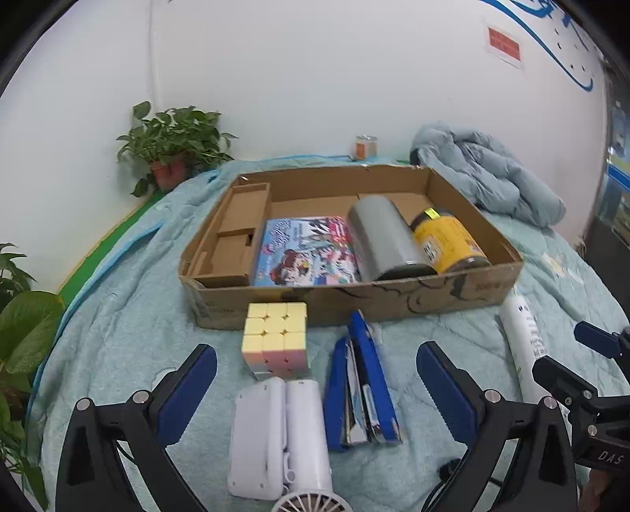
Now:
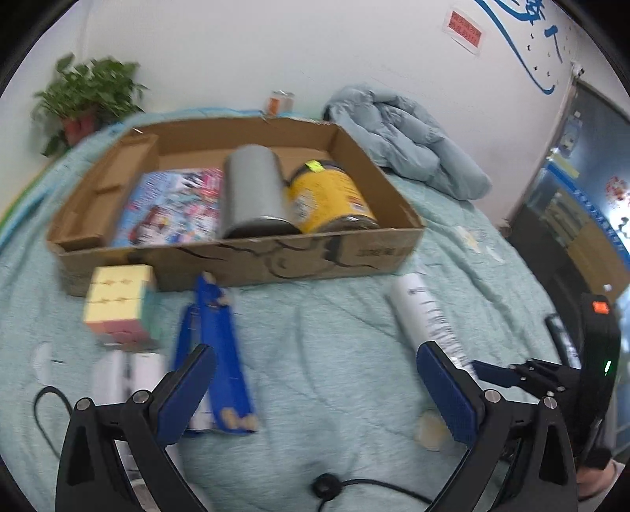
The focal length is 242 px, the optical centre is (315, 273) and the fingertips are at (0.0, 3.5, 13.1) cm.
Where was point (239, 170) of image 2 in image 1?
[366, 219]
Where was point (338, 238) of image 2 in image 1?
[463, 276]
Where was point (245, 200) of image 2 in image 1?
[382, 246]
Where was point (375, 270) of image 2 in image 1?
[486, 302]
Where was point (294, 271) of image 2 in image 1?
[426, 307]
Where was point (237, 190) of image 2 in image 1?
[370, 237]
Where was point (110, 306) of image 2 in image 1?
[269, 338]
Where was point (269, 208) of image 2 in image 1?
[408, 253]
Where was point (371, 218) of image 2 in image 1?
[485, 257]
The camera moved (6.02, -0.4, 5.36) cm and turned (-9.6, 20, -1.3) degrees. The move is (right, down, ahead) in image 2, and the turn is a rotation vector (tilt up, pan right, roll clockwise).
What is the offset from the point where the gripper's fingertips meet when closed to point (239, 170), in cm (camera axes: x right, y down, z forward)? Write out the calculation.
Same point in image 1: (366, 219)
Lens distortion: too large to triangulate
Depth ≈ 28.3 cm
Right of the camera ≈ -9.8 cm
Down from the camera ≈ -13.3 cm
Offset = (right, down, depth) - fingertips = (-9.8, -13.3, 28.3) - (0.0, 3.5, 13.1) = (-9.8, -16.8, 15.2) cm
Is that point where the fingertips would close? no
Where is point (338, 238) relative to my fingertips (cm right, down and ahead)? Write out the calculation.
Same point in image 1: (463, 276)
Lens distortion: too large to triangulate
Depth ≈ 25.4 cm
Right of the camera = (x - centre x) * depth / focal length = (338 - 315) * 25.4 / 242 = 2.4 cm
Down from the camera = (y - centre y) * depth / focal length = (238 - 273) * 25.4 / 242 = -3.7 cm
Offset = (right, down, depth) - fingertips = (2.4, -3.7, 25.4) - (0.0, 3.5, 13.1) = (2.4, -7.2, 12.3) cm
Is that point where the fingertips would close? no
